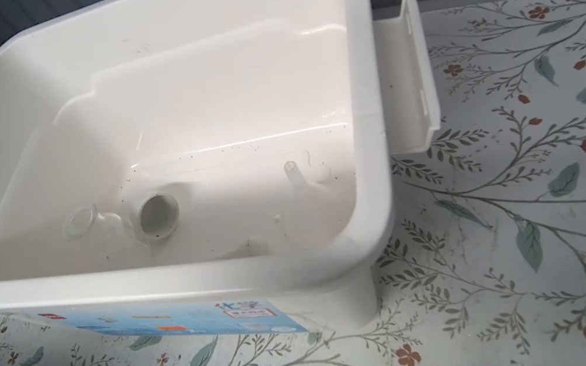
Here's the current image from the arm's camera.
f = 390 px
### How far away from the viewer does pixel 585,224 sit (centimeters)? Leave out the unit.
28.8

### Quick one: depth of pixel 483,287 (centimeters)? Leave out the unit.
28.7

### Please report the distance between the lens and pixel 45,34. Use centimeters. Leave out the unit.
32.3

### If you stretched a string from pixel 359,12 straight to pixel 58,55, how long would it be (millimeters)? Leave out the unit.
283

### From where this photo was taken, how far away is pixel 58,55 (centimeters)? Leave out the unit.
33.9

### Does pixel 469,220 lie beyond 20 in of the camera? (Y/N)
N.

